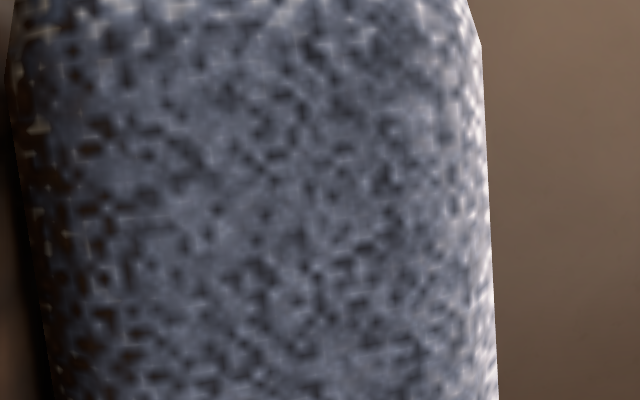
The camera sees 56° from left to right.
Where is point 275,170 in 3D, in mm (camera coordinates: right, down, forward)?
(-15, -10, 206)

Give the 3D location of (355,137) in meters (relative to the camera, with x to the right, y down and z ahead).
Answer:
(0.013, -0.022, 0.211)

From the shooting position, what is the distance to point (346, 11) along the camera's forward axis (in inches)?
8.19

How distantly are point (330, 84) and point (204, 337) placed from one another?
0.098 metres

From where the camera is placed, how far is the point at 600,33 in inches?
56.38

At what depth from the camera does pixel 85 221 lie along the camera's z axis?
203 mm

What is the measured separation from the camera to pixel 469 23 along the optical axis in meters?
0.241

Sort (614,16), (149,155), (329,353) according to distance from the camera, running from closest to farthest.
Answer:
(149,155) → (329,353) → (614,16)

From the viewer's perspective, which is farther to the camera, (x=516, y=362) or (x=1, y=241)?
(x=516, y=362)

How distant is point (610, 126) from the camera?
1.467m

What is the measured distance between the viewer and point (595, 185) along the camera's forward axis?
147.9cm

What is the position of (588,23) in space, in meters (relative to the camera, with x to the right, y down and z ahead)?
(0.638, -0.420, 1.423)

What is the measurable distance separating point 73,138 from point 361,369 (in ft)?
0.427

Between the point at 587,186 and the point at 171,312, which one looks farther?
the point at 587,186

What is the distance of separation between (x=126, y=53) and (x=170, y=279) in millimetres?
76

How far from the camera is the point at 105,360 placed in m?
0.210

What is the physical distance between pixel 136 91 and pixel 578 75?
1.436 metres

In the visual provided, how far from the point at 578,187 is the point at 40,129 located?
57.49 inches

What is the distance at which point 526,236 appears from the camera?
1.457 m

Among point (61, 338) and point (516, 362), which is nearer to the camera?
point (61, 338)

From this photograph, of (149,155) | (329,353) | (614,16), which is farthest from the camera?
(614,16)

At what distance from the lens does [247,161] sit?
0.204 metres

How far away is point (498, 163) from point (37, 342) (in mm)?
1301
